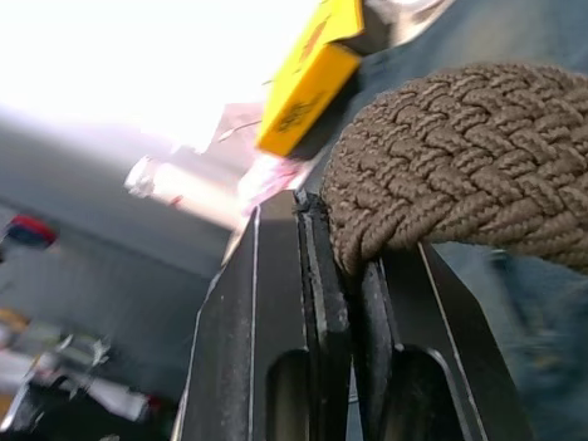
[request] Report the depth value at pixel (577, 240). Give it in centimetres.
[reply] 6.1 cm
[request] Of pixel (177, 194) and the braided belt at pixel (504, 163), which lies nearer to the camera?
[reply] the braided belt at pixel (504, 163)
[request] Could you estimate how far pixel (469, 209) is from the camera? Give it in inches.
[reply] 2.5 in
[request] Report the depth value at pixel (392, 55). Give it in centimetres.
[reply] 47.4 cm
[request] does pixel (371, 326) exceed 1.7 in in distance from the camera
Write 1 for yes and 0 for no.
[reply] 1
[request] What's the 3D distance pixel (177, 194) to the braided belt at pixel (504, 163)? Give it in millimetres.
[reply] 807 mm
